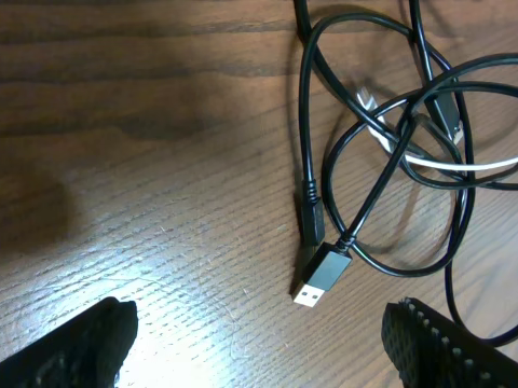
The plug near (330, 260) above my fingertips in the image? Yes.
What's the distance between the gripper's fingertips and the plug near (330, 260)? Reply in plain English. My estimate: 7.8 centimeters.
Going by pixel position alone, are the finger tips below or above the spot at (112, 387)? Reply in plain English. The finger tips appear above the spot at (112, 387) in the camera image.
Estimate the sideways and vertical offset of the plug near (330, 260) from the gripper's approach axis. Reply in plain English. It's 3.3 centimeters right and 2.9 centimeters down.
